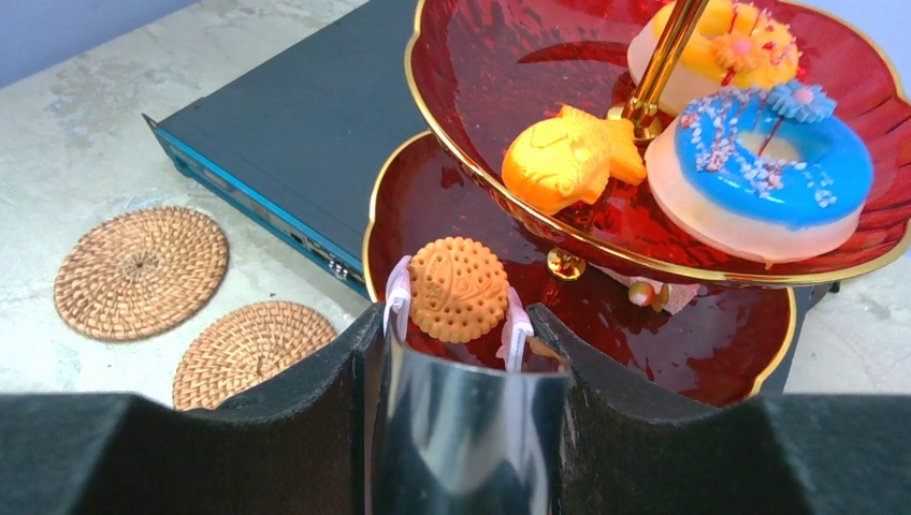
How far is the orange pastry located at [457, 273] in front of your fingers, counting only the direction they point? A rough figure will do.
5 cm

